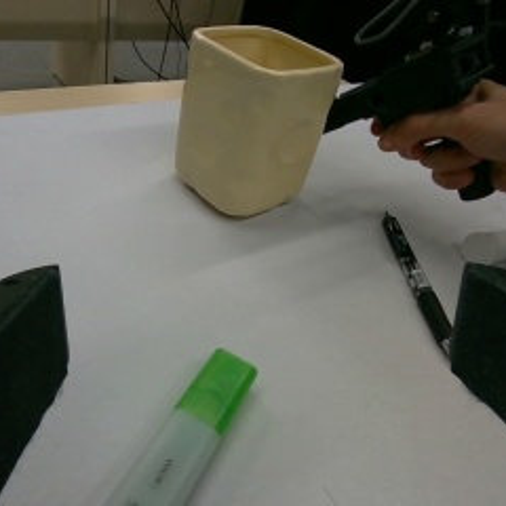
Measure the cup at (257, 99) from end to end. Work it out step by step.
Actual size: about 13.7 cm
Endpoints: (234, 216), (271, 30)
Size in the image = sqrt((271 - 234)^2 + (216 - 30)^2) = 190 px
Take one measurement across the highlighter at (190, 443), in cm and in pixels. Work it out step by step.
Actual size: about 2.2 cm
Endpoints: (165, 425), (209, 457)
Size in the image = sqrt((209 - 165)^2 + (457 - 425)^2) = 54 px
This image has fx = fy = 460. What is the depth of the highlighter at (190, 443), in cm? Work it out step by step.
Distance = focal length * actual size / size in the image = 460 * 2.2 / 54 = 18.7 cm
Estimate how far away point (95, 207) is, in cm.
31.5
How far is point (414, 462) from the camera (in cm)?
21.2
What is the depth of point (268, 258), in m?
0.31
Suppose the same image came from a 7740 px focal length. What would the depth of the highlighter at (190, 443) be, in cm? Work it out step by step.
Distance = focal length * actual size / size in the image = 7740 * 2.2 / 54 = 315.3 cm
